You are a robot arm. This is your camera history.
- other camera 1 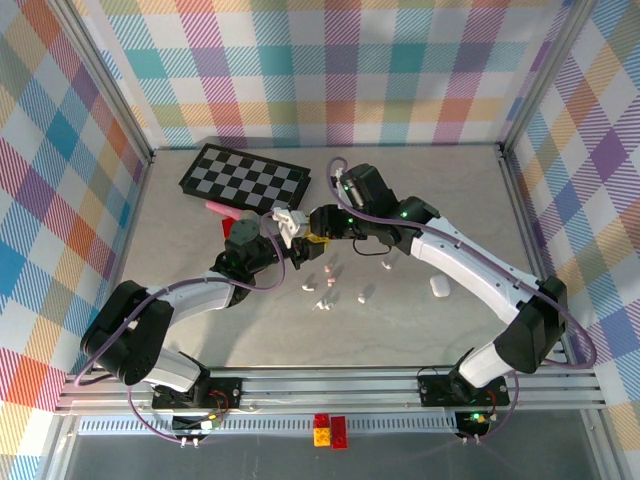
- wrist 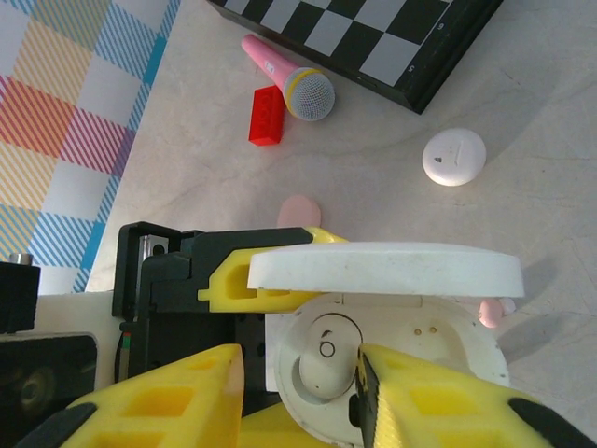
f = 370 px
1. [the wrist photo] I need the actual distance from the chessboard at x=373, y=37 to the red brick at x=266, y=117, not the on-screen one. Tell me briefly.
Best guess: 141 mm.
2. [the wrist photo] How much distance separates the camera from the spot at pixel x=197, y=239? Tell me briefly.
Maybe 119 mm.
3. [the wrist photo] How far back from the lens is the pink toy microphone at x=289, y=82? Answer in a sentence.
I'd estimate 371 mm.
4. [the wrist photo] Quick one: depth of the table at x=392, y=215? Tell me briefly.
Somewhere near 340 mm.
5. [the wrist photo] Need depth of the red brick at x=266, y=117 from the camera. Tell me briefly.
About 416 mm from the camera.
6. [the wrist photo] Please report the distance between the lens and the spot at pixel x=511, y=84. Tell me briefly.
Around 303 mm.
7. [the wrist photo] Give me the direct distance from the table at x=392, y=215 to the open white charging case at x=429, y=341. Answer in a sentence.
I'd say 258 mm.
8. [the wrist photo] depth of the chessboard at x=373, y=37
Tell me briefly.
About 335 mm.
